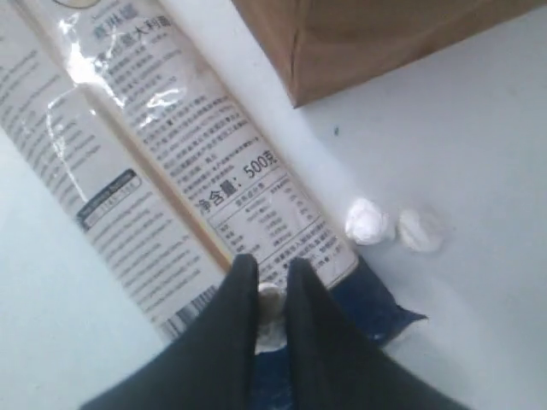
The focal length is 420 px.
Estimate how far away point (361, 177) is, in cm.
18.4
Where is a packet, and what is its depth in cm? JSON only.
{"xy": [150, 157], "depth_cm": 17.3}
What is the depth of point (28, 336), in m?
0.20
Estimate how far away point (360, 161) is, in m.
0.18
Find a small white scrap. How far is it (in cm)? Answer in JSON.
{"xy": [369, 226], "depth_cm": 17.9}
